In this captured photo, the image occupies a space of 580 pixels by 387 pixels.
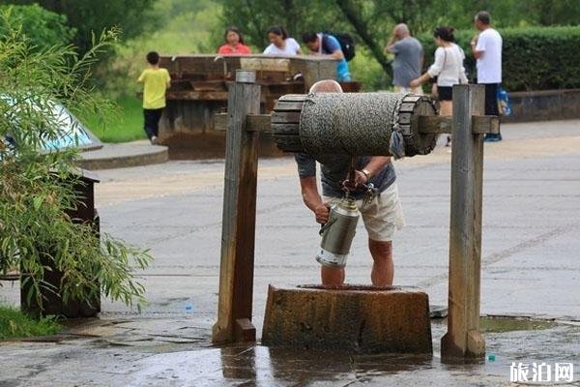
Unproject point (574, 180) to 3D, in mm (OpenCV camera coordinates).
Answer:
(3100, -142, 17000)

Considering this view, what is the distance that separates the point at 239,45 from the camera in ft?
79.0

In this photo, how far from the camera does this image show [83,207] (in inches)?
366

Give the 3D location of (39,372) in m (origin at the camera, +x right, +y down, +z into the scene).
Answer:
(-1.20, 0.85, 7.45)

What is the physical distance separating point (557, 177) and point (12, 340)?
9.94 m

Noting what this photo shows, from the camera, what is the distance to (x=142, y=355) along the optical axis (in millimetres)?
7957

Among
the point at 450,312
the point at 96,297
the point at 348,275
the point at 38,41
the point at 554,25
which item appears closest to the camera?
the point at 450,312

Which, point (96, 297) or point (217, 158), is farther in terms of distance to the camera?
point (217, 158)

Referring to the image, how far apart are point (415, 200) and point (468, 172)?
8.14 meters

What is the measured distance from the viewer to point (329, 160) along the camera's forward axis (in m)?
8.42

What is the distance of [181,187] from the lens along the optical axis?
17.9 metres

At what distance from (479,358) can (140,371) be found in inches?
65.1

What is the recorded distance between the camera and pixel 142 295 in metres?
9.62

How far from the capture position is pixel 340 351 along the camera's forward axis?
309 inches

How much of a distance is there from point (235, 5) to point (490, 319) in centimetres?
2240

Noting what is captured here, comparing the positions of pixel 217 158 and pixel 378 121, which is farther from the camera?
pixel 217 158

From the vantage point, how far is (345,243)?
27.4ft

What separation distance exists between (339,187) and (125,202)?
793 cm

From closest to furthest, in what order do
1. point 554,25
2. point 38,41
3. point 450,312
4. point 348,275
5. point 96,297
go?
point 450,312 → point 96,297 → point 348,275 → point 38,41 → point 554,25

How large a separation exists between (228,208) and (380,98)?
1077 millimetres

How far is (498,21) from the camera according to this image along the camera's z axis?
32.0m

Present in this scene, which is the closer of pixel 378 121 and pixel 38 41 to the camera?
pixel 378 121

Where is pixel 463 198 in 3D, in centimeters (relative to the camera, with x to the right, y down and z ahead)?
(85, 3, 765)
